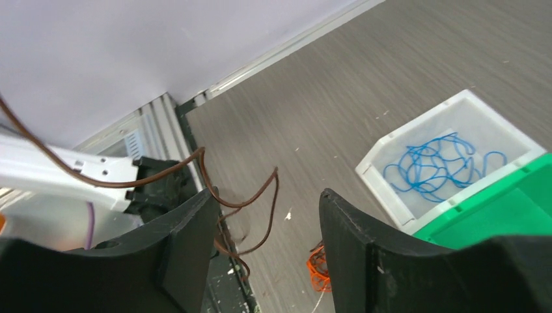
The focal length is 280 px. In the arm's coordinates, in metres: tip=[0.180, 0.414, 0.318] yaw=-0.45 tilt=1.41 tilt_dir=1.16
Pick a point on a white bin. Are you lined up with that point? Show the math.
White bin: at (463, 115)
Going straight down, the gripper lands at: (324, 275)
Error right in the picture ≈ 0.220 m
Error up in the picture ≈ 0.192 m
Picture right, in the arm's axes = (cos(yaw), sin(yaw)) = (cos(-0.45), sin(-0.45)) = (0.900, -0.435)
Picture up, in the arm's axes = (-sin(yaw), cos(yaw)) = (0.435, 0.900)
Move = error right × picture right + error up × picture up = 0.220 × (0.900, -0.435) + 0.192 × (0.435, 0.900) = (0.282, 0.077) m
Target = tip + move = (0.180, 0.414) + (0.282, 0.077) = (0.462, 0.491) m
Distance to move = √(0.282² + 0.077²) = 0.292 m
Lined up (within 0.02 m)? 0.292 ≥ 0.02, so no
